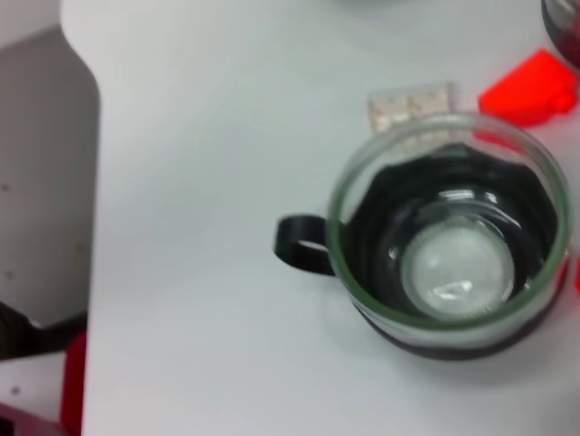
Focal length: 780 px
what is distance of the point at (237, 192) to the camera
Use a full sentence.
Answer: The distance between the lens and the point at (237, 192) is 0.321 meters.
Compute the norm of the vector from the point at (237, 192) to the point at (435, 17). Use a full sentence.
Answer: The estimated distance from the point at (435, 17) to the point at (237, 192) is 0.113 meters.
distance from the point at (490, 265) to the point at (306, 115)? Use a full sentence.
Answer: The actual distance between the point at (490, 265) and the point at (306, 115) is close to 0.102 meters.
Which sits further from the lens, the point at (435, 17) or the point at (490, 265)? Use a full sentence.
Answer: From the camera's viewpoint, the farther of the point at (490, 265) and the point at (435, 17) is the point at (435, 17).
Given the point at (579, 356) and the point at (99, 153), return the one closer to the camera. Use a full sentence.
Answer: Comparing the point at (579, 356) with the point at (99, 153), the nearer to the camera is the point at (579, 356).
